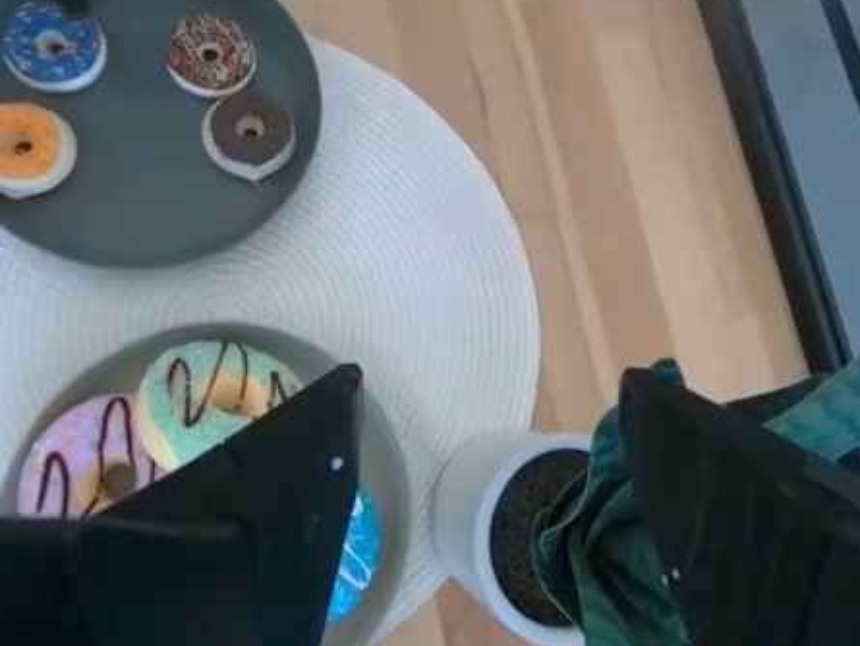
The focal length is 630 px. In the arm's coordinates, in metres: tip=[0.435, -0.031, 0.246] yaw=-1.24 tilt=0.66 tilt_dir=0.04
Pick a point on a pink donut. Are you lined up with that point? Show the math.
Pink donut: pixel (95, 463)
Going straight down, the gripper lands at: (357, 452)
Gap right in the image ≈ -0.120 m
Gap up in the image ≈ -0.007 m
Image right, in the arm's axes = (cos(yaw), sin(yaw)) = (cos(-1.24), sin(-1.24)) = (0.325, -0.946)
Image up, in the arm's axes = (-sin(yaw), cos(yaw)) = (0.946, 0.325)
Move = gap right × image right + gap up × image up = -0.120 × (0.325, -0.946) + (-0.007) × (0.946, 0.325) = (-0.046, 0.111) m
Target = tip + move = (0.435, -0.031) + (-0.046, 0.111) = (0.389, 0.080) m
Distance to move = √((-0.046)² + 0.111²) = 0.120 m
Lined up (within 0.02 m)? 0.120 ≥ 0.02, so no
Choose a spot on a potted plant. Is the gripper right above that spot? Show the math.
Potted plant: pixel (820, 420)
Going straight down, the gripper lands at: (357, 452)
Gap right in the image ≈ 0.122 m
Gap up in the image ≈ 0.005 m
Image right, in the arm's axes = (cos(yaw), sin(yaw)) = (cos(-1.24), sin(-1.24)) = (0.325, -0.946)
Image up, in the arm's axes = (-sin(yaw), cos(yaw)) = (0.946, 0.325)
Move = gap right × image right + gap up × image up = 0.122 × (0.325, -0.946) + 0.005 × (0.946, 0.325) = (0.044, -0.114) m
Target = tip + move = (0.435, -0.031) + (0.044, -0.114) = (0.479, -0.145) m
Distance to move = √(0.044² + (-0.114)²) = 0.122 m
Lined up (within 0.02 m)? 0.122 ≥ 0.02, so no
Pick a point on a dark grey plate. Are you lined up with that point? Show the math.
Dark grey plate: pixel (122, 200)
Going straight down, the gripper lands at: (357, 452)
Gap right in the image ≈ -0.132 m
Gap up in the image ≈ 0.130 m
Image right, in the arm's axes = (cos(yaw), sin(yaw)) = (cos(-1.24), sin(-1.24)) = (0.325, -0.946)
Image up, in the arm's axes = (-sin(yaw), cos(yaw)) = (0.946, 0.325)
Move = gap right × image right + gap up × image up = -0.132 × (0.325, -0.946) + 0.130 × (0.946, 0.325) = (0.080, 0.167) m
Target = tip + move = (0.435, -0.031) + (0.080, 0.167) = (0.515, 0.136) m
Distance to move = √(0.080² + 0.167²) = 0.185 m
Lined up (within 0.02 m)? 0.185 ≥ 0.02, so no
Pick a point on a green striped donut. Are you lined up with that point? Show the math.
Green striped donut: pixel (209, 391)
Going straight down, the gripper lands at: (357, 452)
Gap right in the image ≈ -0.073 m
Gap up in the image ≈ 0.024 m
Image right, in the arm's axes = (cos(yaw), sin(yaw)) = (cos(-1.24), sin(-1.24)) = (0.325, -0.946)
Image up, in the arm's axes = (-sin(yaw), cos(yaw)) = (0.946, 0.325)
Move = gap right × image right + gap up × image up = -0.073 × (0.325, -0.946) + 0.024 × (0.946, 0.325) = (-0.001, 0.077) m
Target = tip + move = (0.435, -0.031) + (-0.001, 0.077) = (0.434, 0.046) m
Distance to move = √((-0.001)² + 0.077²) = 0.077 m
Lined up (within 0.02 m)? 0.077 ≥ 0.02, so no
